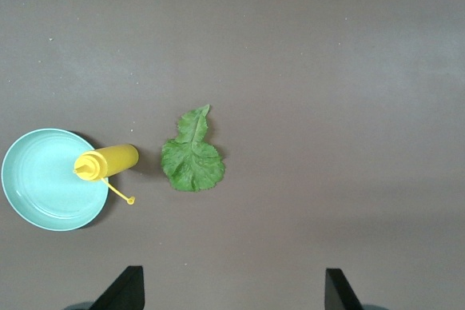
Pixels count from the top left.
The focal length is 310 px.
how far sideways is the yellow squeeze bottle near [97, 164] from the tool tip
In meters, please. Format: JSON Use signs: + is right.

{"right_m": -0.223}

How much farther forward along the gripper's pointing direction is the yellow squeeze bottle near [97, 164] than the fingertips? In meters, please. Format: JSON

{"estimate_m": 0.295}

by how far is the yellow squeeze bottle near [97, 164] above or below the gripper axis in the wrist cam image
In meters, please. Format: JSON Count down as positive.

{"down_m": -0.023}

